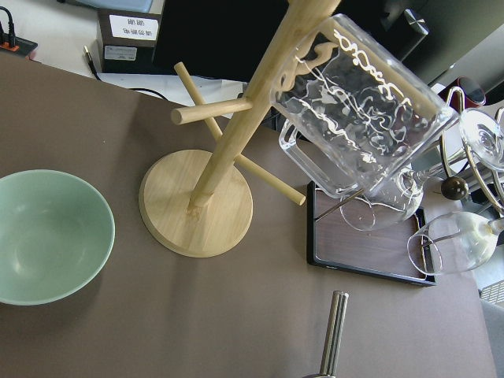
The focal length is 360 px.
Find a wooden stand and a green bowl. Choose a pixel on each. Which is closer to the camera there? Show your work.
Wooden stand: pixel (194, 196), depth ~ 44.9 cm
Green bowl: pixel (57, 220), depth ~ 39.1 cm
Compare the depths: 39.1 < 44.9
Closer: green bowl
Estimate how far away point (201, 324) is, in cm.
41.7
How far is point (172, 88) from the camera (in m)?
0.676
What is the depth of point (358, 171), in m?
0.234
